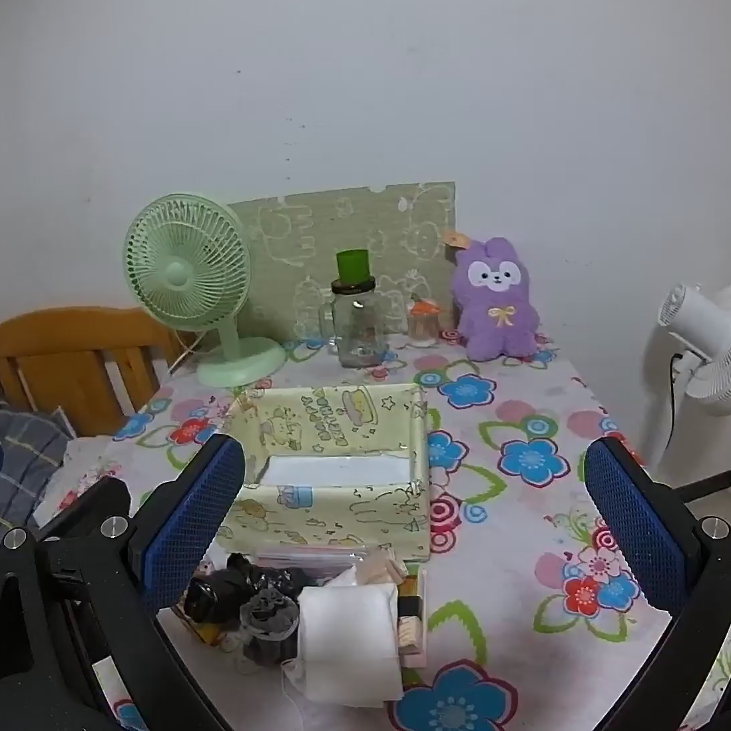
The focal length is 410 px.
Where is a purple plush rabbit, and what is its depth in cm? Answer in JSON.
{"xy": [488, 284], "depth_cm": 66.7}
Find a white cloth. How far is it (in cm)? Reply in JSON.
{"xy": [348, 627], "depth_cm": 21.2}
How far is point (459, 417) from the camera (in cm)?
51.9
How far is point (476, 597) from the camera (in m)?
0.271
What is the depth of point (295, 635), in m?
0.213
